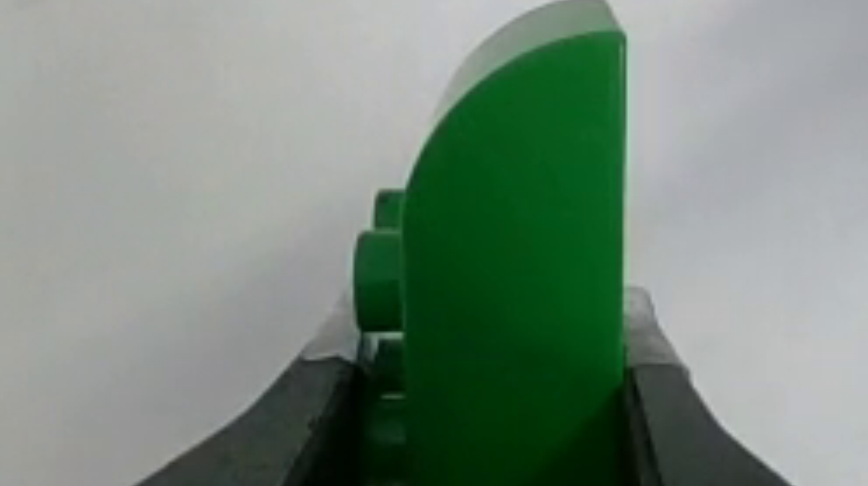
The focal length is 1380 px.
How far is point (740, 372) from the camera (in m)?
0.410
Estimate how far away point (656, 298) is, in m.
0.402
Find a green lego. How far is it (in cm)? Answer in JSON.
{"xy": [484, 277], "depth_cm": 12.4}
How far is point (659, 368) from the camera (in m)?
0.124
